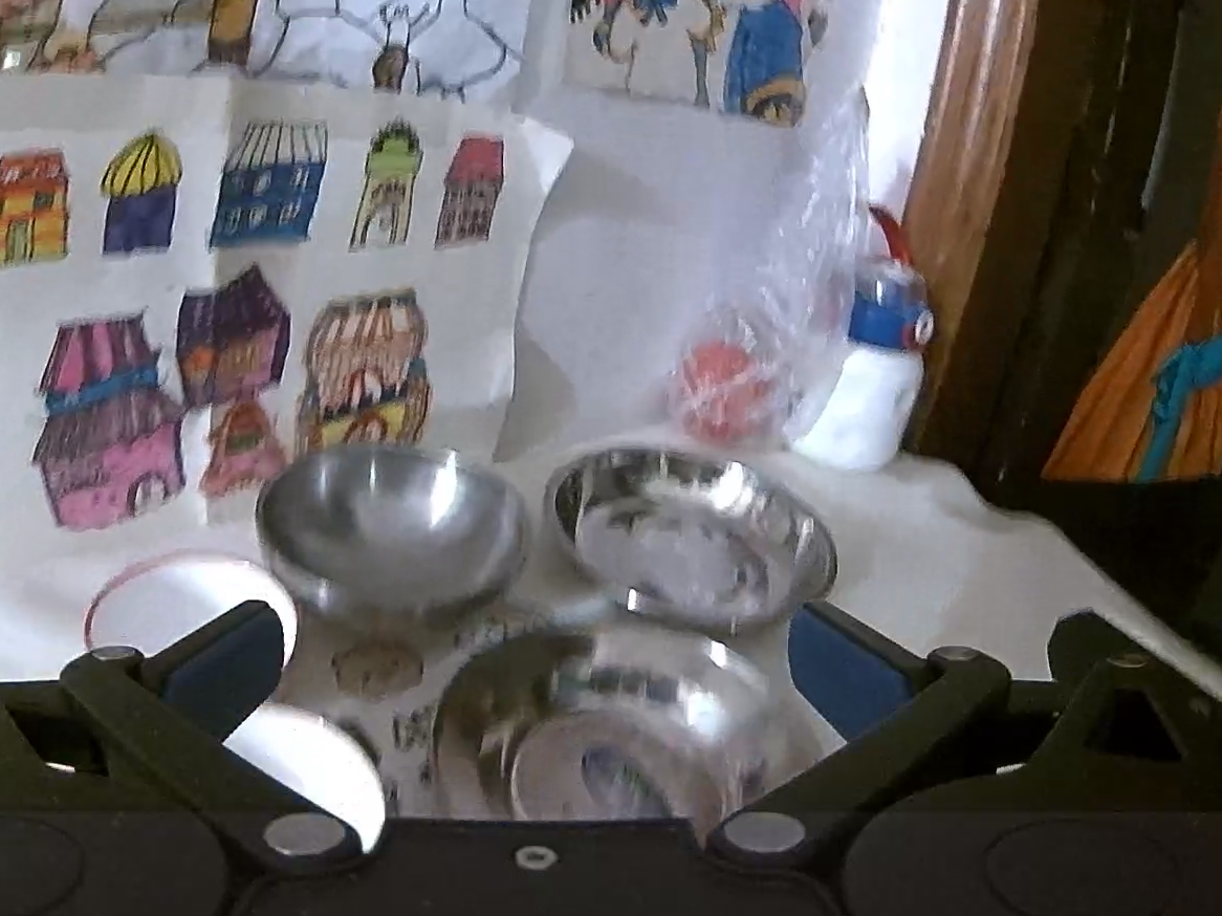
How much jaw opening does the deep bowl at <392, 526> require?
A) 6 cm
B) 24 cm
C) 3 cm
D) 12 cm
=> D) 12 cm
camera to the deep bowl at <392, 526> distance pls
A) 38 cm
B) 172 cm
C) 368 cm
D) 81 cm
=> A) 38 cm
the depth at the shallow wide bowl at <691, 537>?
A) 45 cm
B) 29 cm
=> A) 45 cm
